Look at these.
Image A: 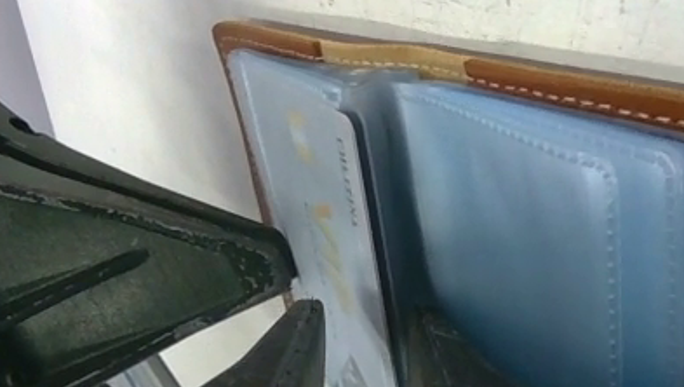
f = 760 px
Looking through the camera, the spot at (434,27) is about 132 mm away.
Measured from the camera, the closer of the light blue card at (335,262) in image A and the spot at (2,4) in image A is the light blue card at (335,262) in image A.
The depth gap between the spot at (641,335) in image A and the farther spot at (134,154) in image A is 275 mm.
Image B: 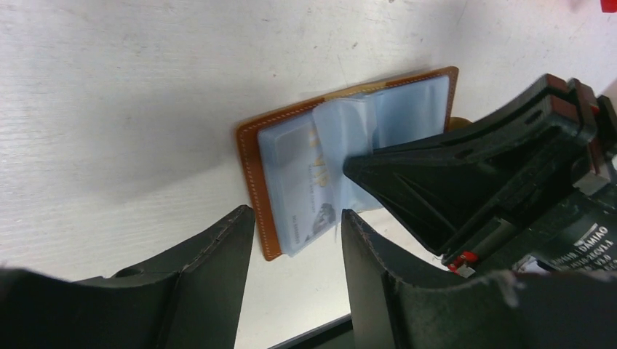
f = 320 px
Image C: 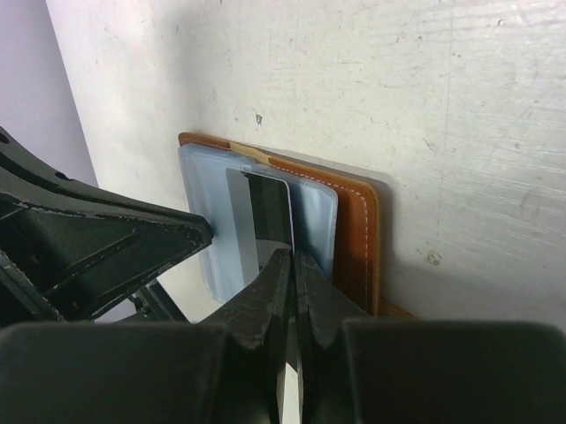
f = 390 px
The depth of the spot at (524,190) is 82 mm.
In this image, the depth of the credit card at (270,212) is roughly 157 mm.
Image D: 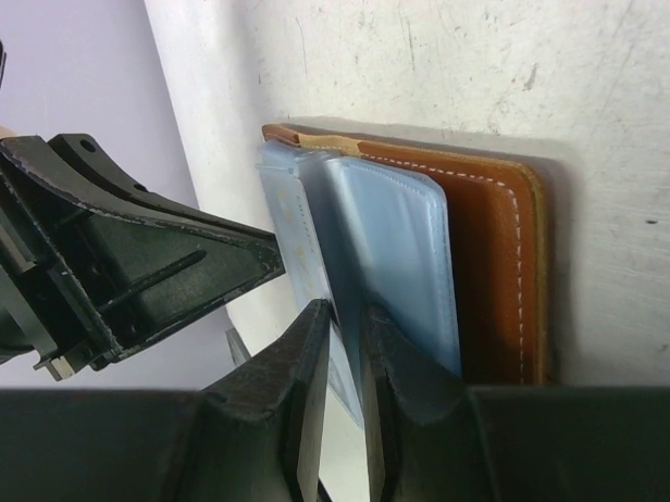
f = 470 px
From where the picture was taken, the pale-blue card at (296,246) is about 166 mm away.
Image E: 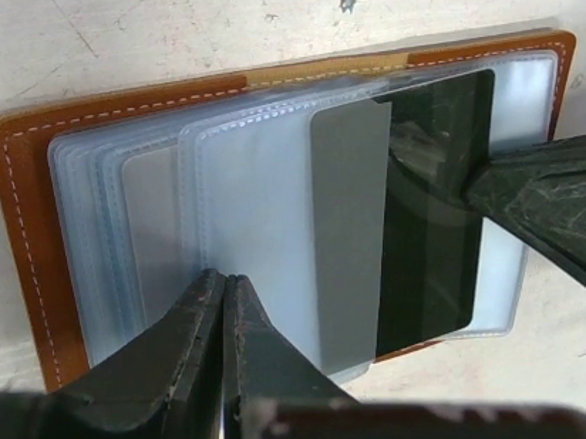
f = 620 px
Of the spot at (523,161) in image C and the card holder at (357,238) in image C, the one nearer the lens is the spot at (523,161) in image C.
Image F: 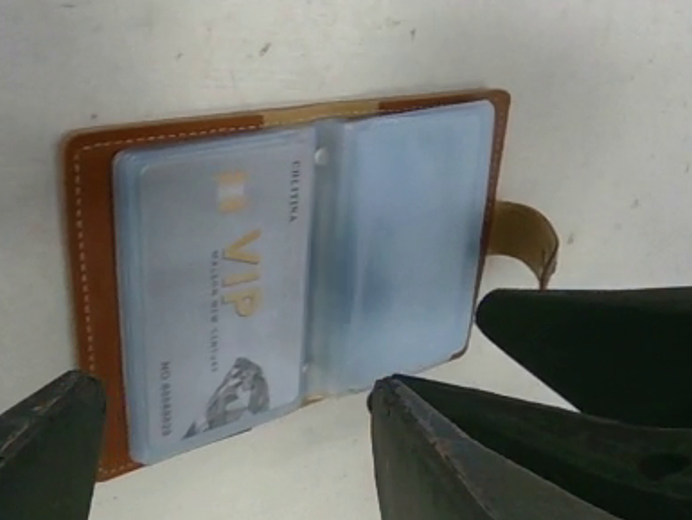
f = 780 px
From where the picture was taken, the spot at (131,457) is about 226 mm away.
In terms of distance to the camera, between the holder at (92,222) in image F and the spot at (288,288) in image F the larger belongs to the spot at (288,288) in image F.
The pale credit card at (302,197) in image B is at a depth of 204 mm.
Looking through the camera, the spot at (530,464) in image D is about 30 mm away.
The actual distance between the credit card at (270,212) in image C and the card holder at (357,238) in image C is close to 45 mm.
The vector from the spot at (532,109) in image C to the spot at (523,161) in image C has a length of 11 mm.
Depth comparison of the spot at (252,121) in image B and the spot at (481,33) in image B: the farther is the spot at (481,33) in image B.
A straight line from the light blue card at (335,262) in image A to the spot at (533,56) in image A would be 71 mm long.
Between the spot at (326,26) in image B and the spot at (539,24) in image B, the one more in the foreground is the spot at (326,26) in image B.
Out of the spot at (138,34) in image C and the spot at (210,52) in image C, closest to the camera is the spot at (210,52) in image C.
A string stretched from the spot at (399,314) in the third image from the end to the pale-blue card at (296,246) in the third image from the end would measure 56 mm.
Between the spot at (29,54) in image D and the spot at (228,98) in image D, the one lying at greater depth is the spot at (29,54) in image D.
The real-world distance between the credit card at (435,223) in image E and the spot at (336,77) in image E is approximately 55 mm.
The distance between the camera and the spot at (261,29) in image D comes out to 197 mm.
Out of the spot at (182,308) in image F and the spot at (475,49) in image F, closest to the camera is the spot at (182,308) in image F.
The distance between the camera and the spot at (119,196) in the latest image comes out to 195 mm.
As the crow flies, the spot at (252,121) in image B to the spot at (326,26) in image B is 64 mm.
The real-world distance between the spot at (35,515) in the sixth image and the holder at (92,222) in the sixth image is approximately 106 mm.
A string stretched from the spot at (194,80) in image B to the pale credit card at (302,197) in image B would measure 95 mm.
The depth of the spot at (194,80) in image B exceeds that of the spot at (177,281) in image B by 81 mm.
